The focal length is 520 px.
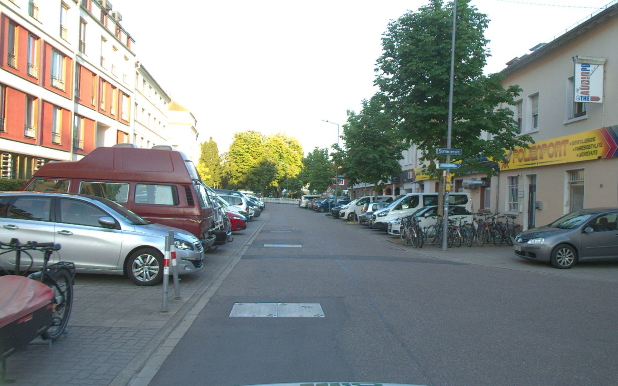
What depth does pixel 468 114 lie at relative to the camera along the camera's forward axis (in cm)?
1933

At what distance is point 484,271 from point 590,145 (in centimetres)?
939

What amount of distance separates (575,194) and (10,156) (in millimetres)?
28682

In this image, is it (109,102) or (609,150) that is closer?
(609,150)

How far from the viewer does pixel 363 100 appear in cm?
3532

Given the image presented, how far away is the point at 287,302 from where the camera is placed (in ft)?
26.2

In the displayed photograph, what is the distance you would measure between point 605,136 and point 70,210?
1698 cm

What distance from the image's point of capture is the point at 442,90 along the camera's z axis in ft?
67.9

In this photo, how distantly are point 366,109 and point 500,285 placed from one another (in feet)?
85.0

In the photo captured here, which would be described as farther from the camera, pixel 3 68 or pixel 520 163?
pixel 3 68

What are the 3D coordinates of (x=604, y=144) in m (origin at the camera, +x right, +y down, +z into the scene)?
(10.06, -1.49, 17.97)

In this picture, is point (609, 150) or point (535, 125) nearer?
point (609, 150)

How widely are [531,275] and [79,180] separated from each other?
34.3ft

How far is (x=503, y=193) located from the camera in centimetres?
2650

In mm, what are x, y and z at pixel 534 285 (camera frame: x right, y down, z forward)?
(4462, 1842, 10541)

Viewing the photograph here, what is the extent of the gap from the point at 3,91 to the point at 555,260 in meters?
28.5

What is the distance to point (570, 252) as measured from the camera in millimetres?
13473

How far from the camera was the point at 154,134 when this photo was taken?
6250 centimetres

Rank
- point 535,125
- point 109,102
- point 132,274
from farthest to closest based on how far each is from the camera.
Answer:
point 109,102
point 535,125
point 132,274

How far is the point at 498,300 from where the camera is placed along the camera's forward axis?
28.1ft

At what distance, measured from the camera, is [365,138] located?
3444cm

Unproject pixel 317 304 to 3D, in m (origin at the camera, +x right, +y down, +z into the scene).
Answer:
(0.05, 1.66, 7.91)

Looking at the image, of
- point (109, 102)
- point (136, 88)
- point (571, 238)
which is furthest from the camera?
point (136, 88)
